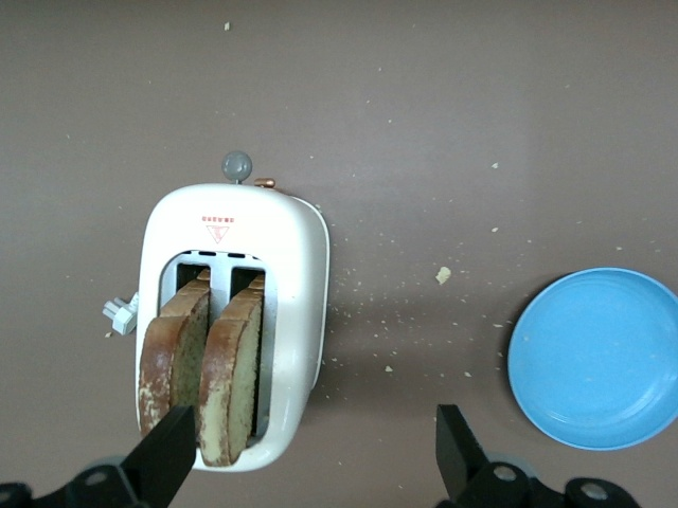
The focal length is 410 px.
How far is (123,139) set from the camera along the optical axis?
458 millimetres

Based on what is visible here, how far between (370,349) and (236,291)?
0.661 feet

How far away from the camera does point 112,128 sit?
1.501 feet

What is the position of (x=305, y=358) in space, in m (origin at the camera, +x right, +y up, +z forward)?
(-0.029, -0.077, 0.318)

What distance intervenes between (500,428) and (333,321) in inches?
8.93

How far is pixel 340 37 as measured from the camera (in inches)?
17.42

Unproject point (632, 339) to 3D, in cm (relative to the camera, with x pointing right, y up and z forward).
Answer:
(31.9, -8.9, 44.7)

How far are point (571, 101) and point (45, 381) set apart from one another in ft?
2.223

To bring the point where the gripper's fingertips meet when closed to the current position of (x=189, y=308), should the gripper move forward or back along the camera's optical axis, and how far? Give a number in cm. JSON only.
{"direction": "forward", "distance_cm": 10.9}

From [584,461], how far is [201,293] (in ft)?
1.518

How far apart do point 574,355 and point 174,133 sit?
20.01 inches

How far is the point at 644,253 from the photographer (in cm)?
44.6

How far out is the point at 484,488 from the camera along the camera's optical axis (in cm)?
9.8

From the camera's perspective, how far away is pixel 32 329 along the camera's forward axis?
1.565ft

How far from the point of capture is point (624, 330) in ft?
1.465

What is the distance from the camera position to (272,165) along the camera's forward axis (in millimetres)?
454

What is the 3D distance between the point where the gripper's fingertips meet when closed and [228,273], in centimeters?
16.6

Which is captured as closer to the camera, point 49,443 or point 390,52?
point 390,52

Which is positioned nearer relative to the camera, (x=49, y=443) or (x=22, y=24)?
(x=22, y=24)

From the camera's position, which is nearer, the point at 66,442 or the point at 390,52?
the point at 390,52

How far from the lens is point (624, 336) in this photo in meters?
0.447

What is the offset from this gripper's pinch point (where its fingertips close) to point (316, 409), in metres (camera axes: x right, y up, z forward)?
(-0.020, -0.111, 0.308)

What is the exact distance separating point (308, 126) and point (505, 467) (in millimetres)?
407

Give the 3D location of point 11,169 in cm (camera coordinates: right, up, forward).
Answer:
(-37.9, 10.1, 46.5)

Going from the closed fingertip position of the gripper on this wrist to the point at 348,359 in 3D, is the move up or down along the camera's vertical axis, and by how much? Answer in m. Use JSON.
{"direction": "down", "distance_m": 0.052}
